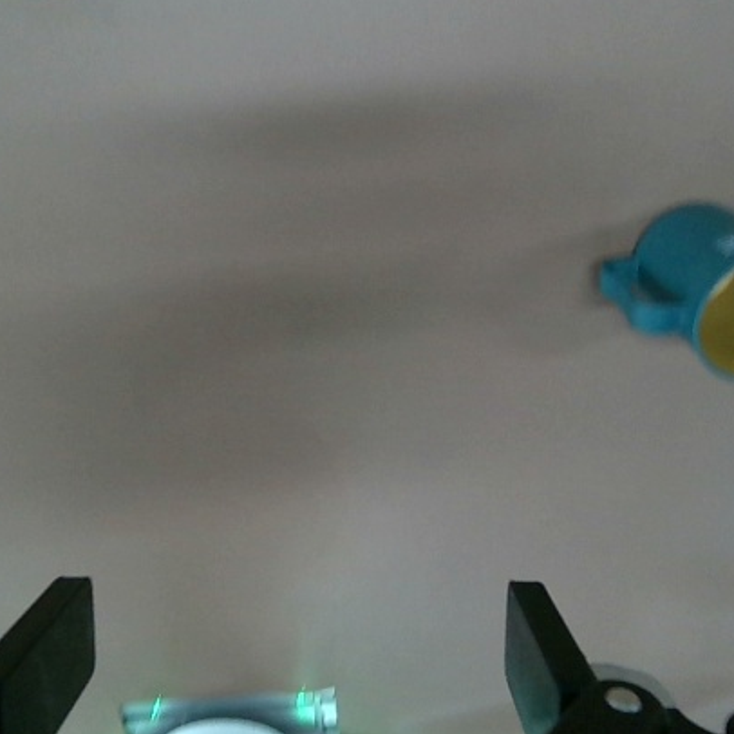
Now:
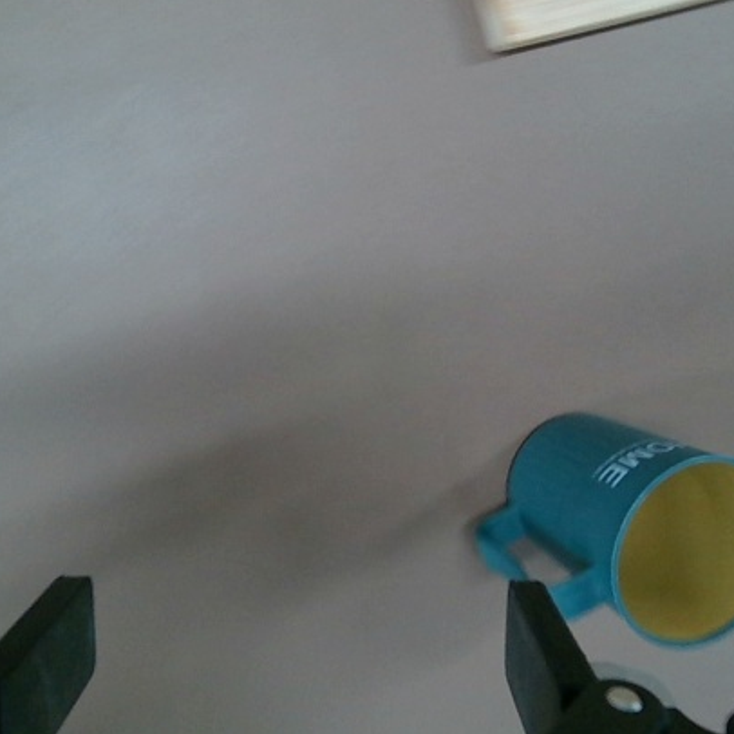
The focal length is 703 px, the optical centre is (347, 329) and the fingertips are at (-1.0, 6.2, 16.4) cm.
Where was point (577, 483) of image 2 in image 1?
[693, 248]
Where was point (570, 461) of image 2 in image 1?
[693, 234]
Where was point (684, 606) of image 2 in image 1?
out of view
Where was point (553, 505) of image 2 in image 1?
[668, 260]
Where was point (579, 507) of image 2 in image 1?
[689, 264]
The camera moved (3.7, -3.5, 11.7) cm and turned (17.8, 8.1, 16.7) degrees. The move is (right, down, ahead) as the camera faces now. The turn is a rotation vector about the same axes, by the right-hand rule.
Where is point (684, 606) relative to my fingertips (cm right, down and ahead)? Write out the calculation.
Same point in image 1: out of view, so can't triangulate
Estimated depth ~ 31.4 cm
Right of the camera ~ 15.2 cm
Down from the camera ~ 12.5 cm
Offset = (right, down, depth) - fingertips = (15.2, 12.5, 31.4) - (-1.0, 6.2, 16.4) = (16.2, 6.3, 15.0) cm
Is that point where the fingertips would close? no
